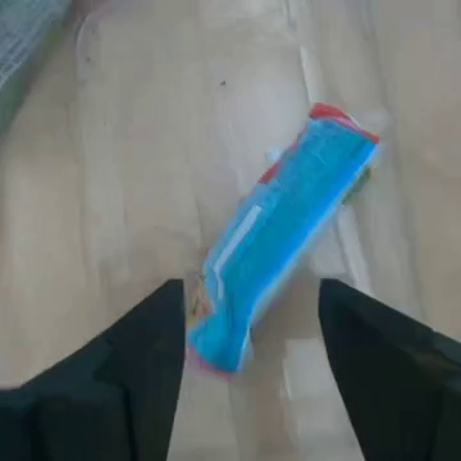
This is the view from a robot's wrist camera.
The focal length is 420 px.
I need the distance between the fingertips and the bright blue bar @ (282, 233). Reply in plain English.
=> About 6.4cm.
